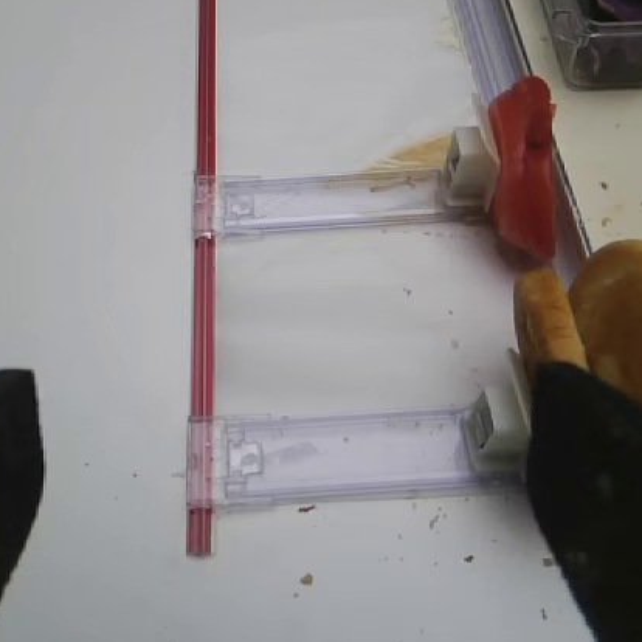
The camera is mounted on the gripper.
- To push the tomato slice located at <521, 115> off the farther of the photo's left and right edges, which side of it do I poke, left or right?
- right
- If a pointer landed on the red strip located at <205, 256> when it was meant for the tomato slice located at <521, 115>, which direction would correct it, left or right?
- right
